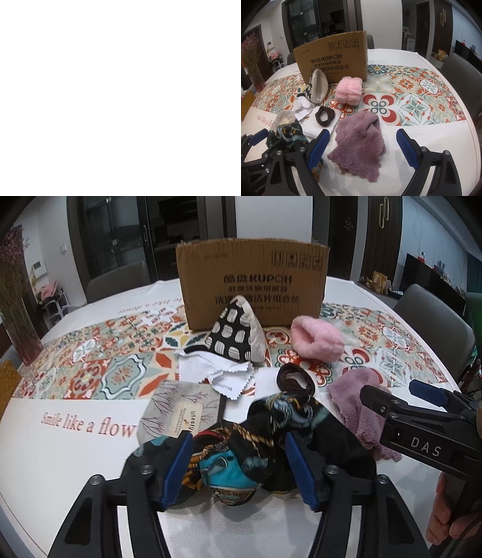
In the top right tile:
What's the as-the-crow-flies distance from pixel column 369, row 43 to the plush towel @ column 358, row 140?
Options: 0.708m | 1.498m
0.708m
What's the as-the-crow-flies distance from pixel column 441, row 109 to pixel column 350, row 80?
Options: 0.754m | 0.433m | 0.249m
0.249m
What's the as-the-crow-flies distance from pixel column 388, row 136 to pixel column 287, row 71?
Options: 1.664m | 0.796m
0.796m
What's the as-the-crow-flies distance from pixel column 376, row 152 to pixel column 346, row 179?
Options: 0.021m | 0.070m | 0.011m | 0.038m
0.070m
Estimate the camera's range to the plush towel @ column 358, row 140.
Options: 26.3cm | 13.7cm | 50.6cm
13.7cm
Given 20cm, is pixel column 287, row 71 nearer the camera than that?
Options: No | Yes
No
